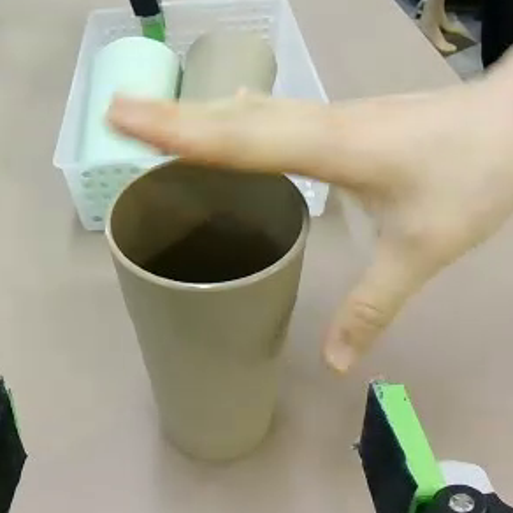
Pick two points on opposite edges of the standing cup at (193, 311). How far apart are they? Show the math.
True span: about 7.1 cm
Opposite edges: (125, 303), (289, 323)
Span in pixels = sqrt((289 - 125)^2 + (323 - 303)^2) = 165 px
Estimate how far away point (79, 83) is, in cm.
55.2
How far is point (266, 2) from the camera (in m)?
0.65
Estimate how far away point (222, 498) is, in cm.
32.8
